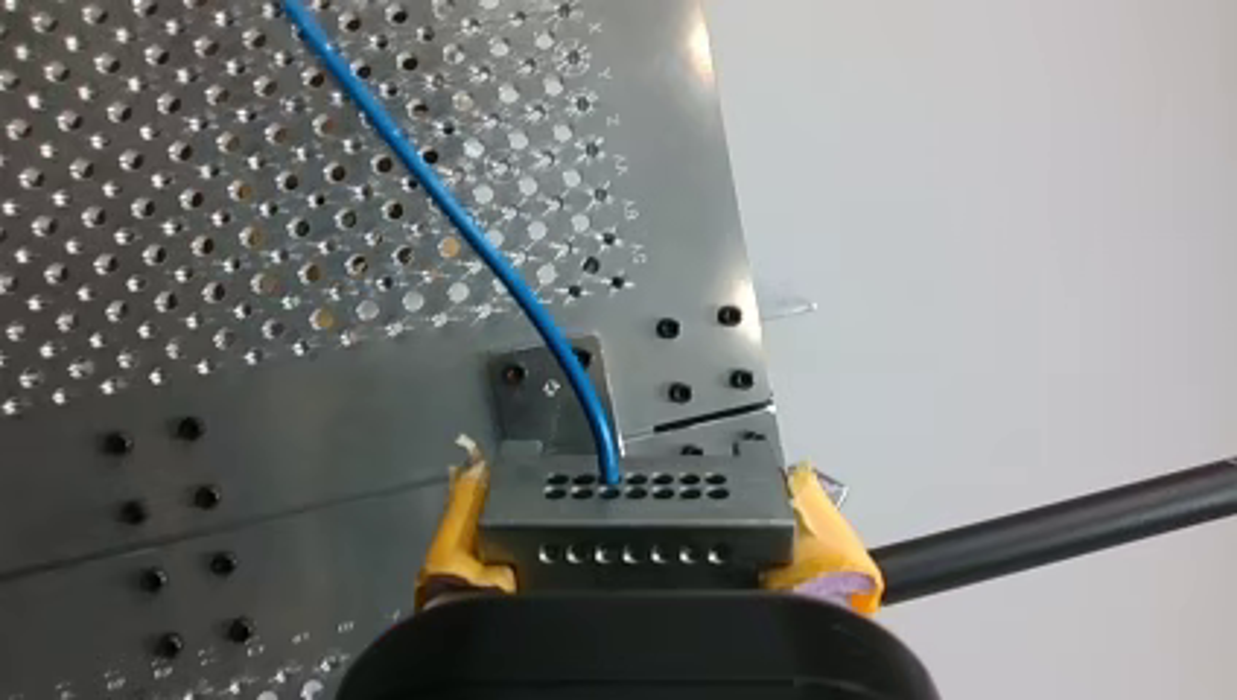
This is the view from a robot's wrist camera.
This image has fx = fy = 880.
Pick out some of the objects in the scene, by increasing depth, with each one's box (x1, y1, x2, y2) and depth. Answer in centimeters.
metal bracket: [487, 335, 616, 455], 39.3 cm
black rod: [872, 458, 1237, 604], 45.8 cm

